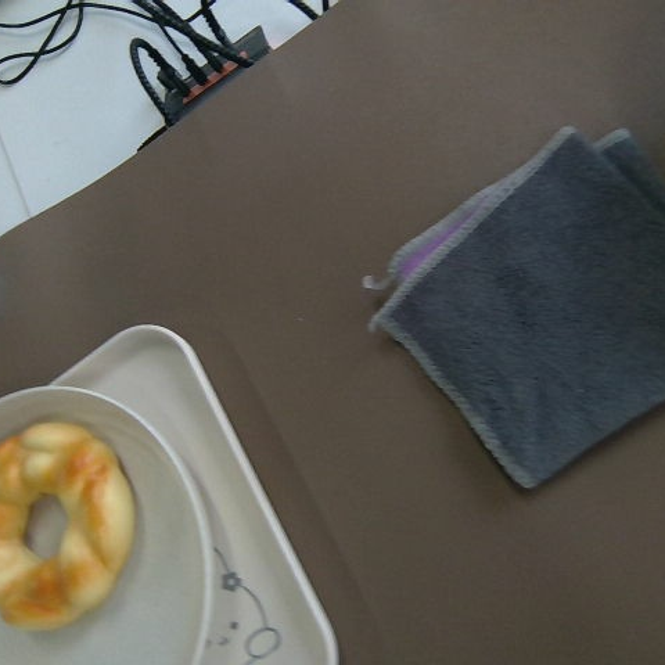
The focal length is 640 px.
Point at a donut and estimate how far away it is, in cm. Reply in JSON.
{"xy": [57, 460], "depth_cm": 35.1}
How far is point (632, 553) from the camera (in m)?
0.271
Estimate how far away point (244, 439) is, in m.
0.334
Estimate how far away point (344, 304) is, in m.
0.329
